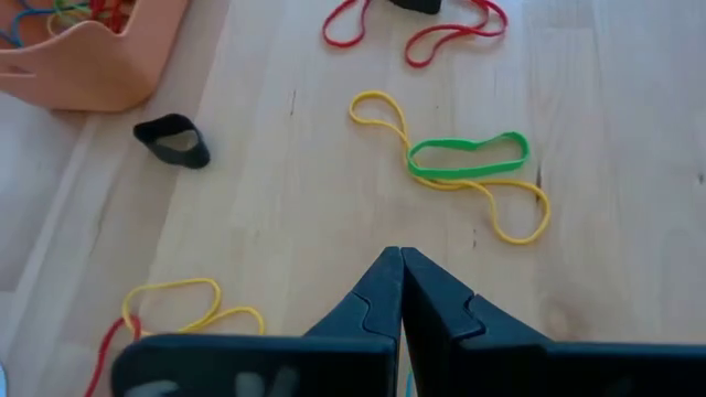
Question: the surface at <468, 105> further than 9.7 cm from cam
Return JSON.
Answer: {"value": true}

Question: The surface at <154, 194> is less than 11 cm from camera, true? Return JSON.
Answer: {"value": false}

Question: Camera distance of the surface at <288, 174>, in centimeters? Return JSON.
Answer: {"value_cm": 23.7}

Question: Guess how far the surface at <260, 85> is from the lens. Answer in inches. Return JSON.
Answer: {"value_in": 10.5}

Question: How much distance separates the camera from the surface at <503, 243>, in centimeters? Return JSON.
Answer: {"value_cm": 20.4}

